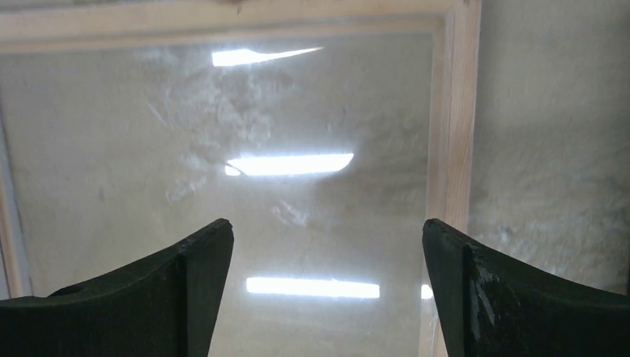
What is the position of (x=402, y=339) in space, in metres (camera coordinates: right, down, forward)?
(0.055, 0.102, 0.215)

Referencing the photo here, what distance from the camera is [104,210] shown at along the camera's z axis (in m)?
0.25

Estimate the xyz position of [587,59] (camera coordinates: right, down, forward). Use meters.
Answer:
(0.137, -0.060, 0.171)

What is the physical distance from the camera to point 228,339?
0.24 m

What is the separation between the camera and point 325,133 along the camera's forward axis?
0.682ft

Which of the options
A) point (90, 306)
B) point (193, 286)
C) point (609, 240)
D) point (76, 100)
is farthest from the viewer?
point (76, 100)

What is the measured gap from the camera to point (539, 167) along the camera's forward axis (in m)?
0.18

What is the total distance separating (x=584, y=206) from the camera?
0.592ft

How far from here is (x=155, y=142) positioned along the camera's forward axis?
235 millimetres

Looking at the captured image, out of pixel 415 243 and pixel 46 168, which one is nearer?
pixel 415 243

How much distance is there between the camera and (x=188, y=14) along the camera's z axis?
206 mm

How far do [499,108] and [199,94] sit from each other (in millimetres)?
175

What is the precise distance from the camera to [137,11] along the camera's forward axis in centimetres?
21.2

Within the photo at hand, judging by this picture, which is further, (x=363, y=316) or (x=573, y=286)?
(x=363, y=316)

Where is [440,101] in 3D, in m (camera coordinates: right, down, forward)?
(0.069, -0.042, 0.190)

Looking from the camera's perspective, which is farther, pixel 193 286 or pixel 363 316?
pixel 363 316

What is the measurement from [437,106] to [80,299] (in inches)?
7.00

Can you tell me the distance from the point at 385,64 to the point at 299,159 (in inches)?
2.90

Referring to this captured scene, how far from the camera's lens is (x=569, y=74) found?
0.571 feet

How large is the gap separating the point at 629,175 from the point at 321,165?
0.539 feet

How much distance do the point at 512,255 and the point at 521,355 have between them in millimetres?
141

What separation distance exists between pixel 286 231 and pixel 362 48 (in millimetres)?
118

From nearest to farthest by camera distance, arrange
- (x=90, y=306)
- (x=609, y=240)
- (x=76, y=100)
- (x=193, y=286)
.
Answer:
(x=90, y=306), (x=193, y=286), (x=609, y=240), (x=76, y=100)
